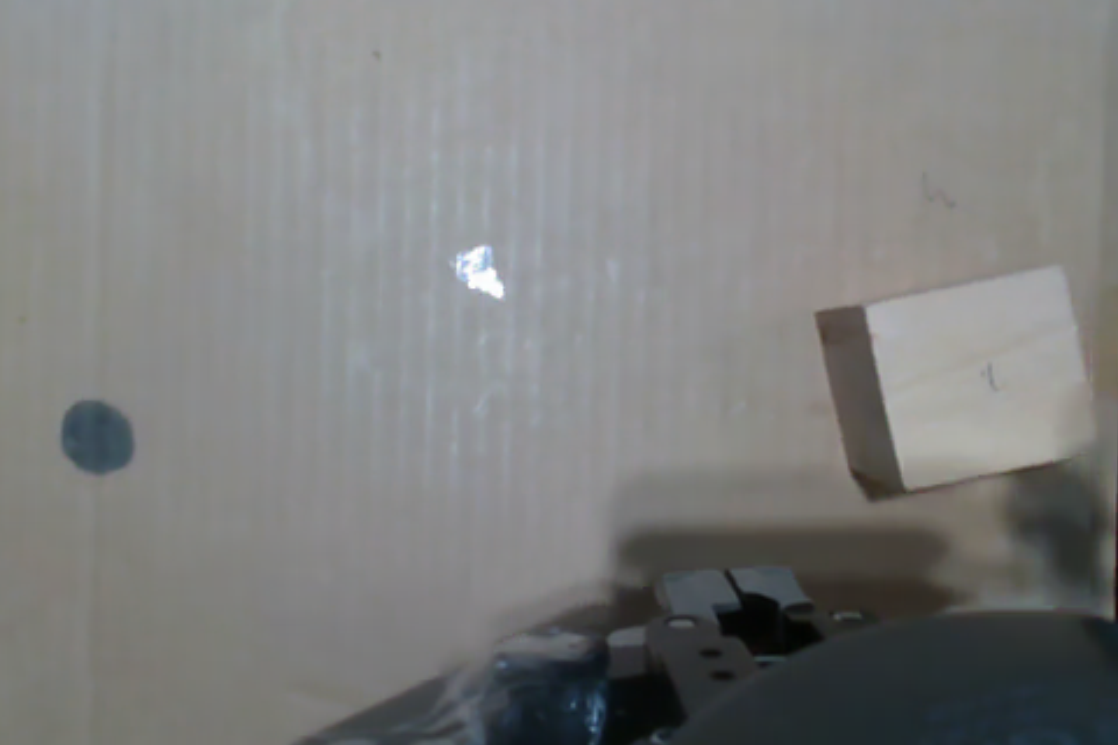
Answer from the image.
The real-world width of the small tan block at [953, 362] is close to 2.5 inches.
